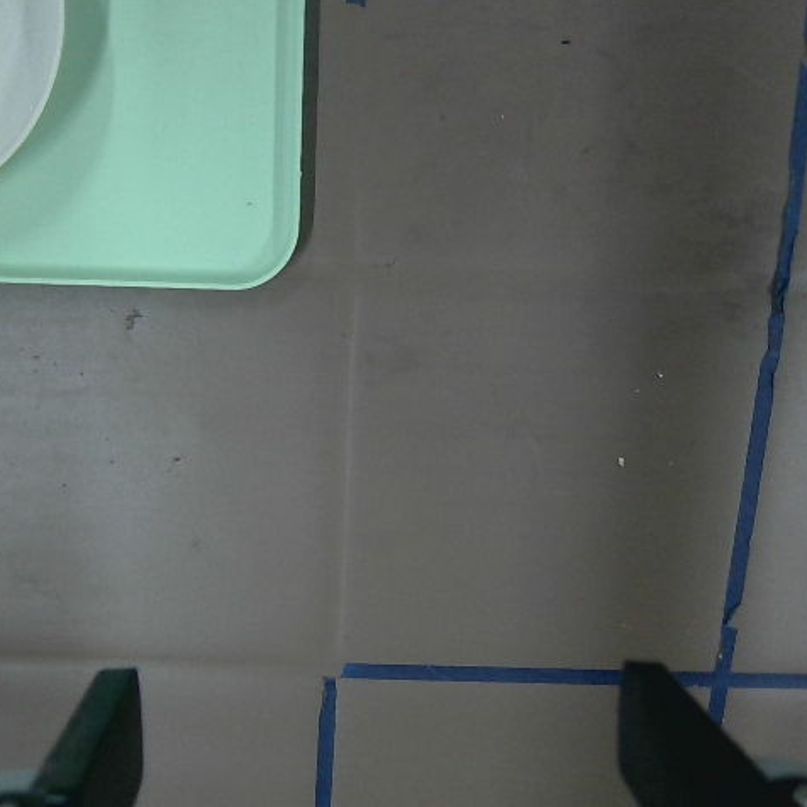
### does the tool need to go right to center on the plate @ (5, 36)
no

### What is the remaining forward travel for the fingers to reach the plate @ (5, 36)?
25.6 cm

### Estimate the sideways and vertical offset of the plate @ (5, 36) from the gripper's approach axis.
left by 17.1 cm, up by 21.6 cm

